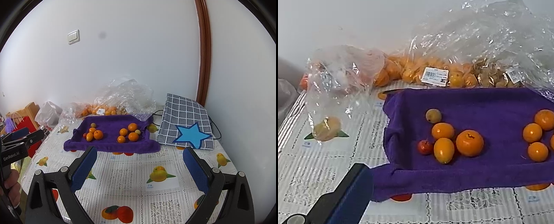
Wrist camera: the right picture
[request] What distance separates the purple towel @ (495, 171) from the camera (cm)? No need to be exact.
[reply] around 34 cm
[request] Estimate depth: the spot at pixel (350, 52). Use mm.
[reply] around 555 mm
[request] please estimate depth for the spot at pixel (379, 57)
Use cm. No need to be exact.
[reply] around 60 cm
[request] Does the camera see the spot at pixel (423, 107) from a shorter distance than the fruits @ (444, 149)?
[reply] no
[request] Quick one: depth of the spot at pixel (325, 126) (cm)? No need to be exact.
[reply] around 48 cm
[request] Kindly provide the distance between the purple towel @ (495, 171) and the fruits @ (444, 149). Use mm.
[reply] around 85 mm
